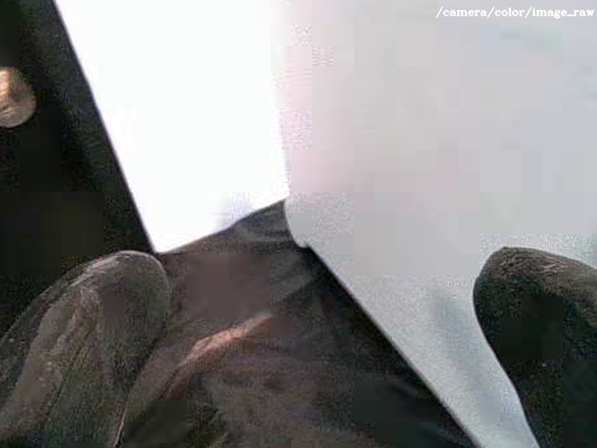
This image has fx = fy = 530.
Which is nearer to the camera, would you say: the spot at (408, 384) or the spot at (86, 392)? the spot at (86, 392)
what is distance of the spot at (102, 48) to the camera about 52.1 cm
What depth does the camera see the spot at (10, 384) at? about 5.9 cm
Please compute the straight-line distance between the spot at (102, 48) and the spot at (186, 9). about 9.1 cm
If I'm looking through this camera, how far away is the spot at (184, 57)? about 55.6 cm
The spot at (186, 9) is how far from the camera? about 53.5 cm
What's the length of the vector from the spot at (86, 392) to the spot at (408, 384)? about 34.3 cm
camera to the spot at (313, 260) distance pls about 53.2 cm
